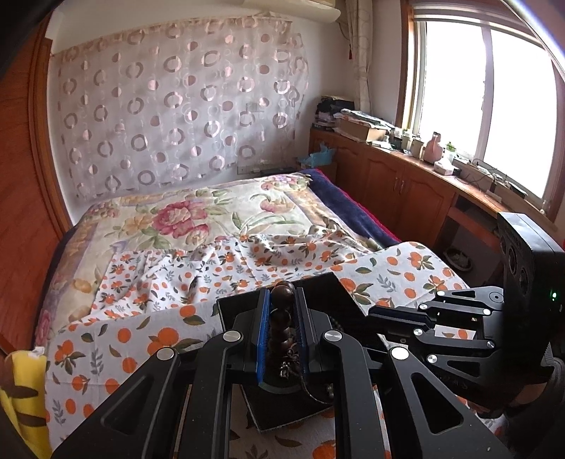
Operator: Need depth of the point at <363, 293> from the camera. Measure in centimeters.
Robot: 28.1
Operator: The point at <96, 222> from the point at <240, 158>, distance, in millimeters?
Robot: 1402
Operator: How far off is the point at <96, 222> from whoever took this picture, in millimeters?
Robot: 778
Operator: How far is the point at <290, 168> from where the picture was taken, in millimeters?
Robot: 2056
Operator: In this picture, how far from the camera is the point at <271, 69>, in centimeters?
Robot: 146.9
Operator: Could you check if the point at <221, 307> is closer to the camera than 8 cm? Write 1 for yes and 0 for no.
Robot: 0
